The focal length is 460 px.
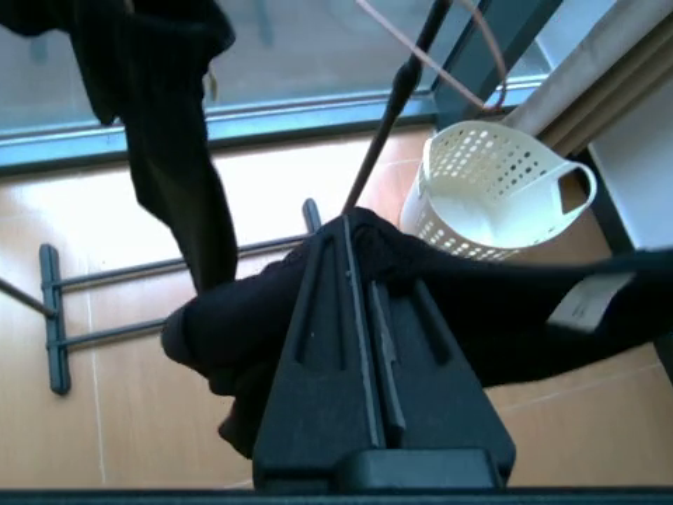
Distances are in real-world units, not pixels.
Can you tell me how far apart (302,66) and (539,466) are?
1322mm

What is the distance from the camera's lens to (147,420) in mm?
1147

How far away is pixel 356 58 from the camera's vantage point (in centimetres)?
136.1

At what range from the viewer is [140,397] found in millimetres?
1162

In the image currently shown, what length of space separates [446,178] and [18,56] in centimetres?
120.2

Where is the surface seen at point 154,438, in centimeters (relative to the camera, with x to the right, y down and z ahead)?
(-46.1, 46.9, 113.6)

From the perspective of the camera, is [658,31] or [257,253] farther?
[257,253]

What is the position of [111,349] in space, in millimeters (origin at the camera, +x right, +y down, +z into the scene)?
(-599, 257, 1189)

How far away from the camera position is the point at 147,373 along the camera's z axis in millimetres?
1184

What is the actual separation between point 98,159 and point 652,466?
1854 mm

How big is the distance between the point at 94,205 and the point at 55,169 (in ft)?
0.56

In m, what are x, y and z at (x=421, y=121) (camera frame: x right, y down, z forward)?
(0.294, -0.464, 1.612)

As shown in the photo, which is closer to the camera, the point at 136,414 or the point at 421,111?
the point at 136,414

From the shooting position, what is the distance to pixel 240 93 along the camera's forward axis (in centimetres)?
138.6

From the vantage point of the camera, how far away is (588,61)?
1.14m

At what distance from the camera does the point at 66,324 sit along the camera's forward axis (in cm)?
118.8

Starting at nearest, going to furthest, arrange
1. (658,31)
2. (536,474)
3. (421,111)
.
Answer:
(658,31) < (536,474) < (421,111)

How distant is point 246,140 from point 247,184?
0.475 feet

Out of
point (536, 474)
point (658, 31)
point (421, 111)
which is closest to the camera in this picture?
point (658, 31)

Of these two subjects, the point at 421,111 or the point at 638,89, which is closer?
the point at 638,89

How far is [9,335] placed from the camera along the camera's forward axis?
115.5 centimetres

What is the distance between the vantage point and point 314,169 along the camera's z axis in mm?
1495

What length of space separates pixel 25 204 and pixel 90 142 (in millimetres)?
256
